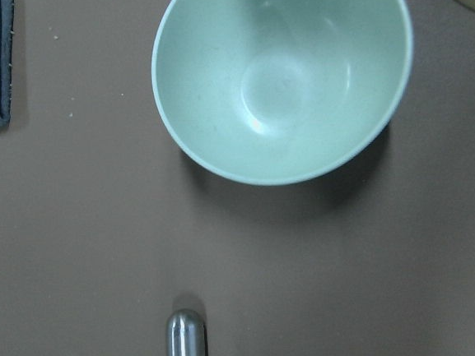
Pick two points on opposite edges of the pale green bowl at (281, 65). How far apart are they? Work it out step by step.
True size ~ 13.2 cm
Edge pixels: (152, 76), (407, 76)
Size in pixels = 407 - 152 = 255 px
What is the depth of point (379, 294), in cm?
22.4
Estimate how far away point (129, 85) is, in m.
0.286
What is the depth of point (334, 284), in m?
0.232
